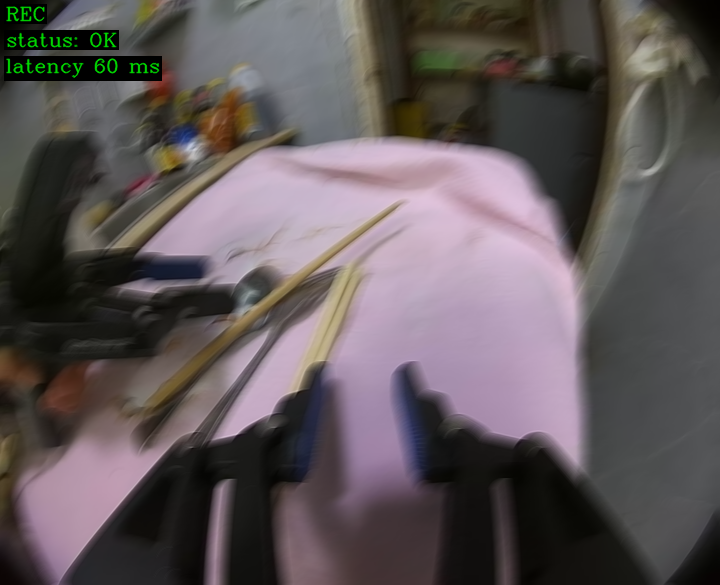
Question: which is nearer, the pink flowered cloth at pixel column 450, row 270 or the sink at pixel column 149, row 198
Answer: the pink flowered cloth

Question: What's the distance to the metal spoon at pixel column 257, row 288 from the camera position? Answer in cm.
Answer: approximately 17.8 cm

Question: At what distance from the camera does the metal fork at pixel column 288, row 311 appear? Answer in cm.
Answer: approximately 17.7 cm

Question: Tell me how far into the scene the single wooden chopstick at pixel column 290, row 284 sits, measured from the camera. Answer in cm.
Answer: approximately 17.9 cm

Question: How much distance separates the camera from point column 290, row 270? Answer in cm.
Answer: approximately 21.0 cm

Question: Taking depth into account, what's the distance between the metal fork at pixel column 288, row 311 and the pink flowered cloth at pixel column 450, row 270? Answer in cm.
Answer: approximately 11.0 cm

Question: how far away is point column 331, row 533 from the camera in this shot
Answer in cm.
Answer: approximately 8.4 cm

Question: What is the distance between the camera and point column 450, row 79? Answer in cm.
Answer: approximately 130.0 cm

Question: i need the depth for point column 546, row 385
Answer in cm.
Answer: approximately 10.7 cm

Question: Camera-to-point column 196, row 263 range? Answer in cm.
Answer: approximately 19.1 cm

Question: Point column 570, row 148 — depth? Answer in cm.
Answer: approximately 70.9 cm

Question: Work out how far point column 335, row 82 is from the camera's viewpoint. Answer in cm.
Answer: approximately 56.4 cm

